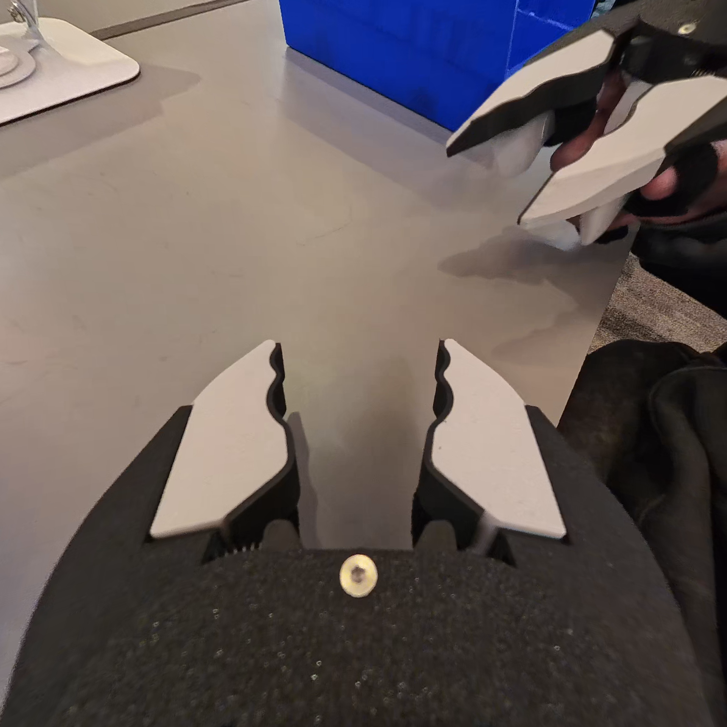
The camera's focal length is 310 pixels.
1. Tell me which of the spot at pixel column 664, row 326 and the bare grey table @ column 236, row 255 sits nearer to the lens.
the bare grey table @ column 236, row 255
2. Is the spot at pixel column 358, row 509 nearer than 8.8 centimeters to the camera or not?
no
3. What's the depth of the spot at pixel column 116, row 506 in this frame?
approximately 6.3 centimeters
